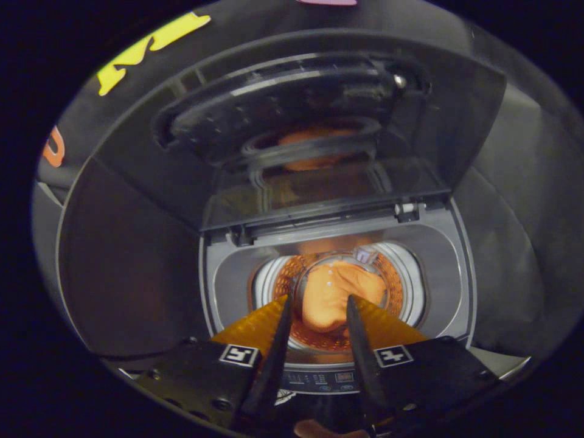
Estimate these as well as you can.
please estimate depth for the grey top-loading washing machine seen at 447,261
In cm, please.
17.1 centimetres
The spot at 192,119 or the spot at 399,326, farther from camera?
the spot at 192,119
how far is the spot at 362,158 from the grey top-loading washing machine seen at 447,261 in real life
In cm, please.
17.0 centimetres
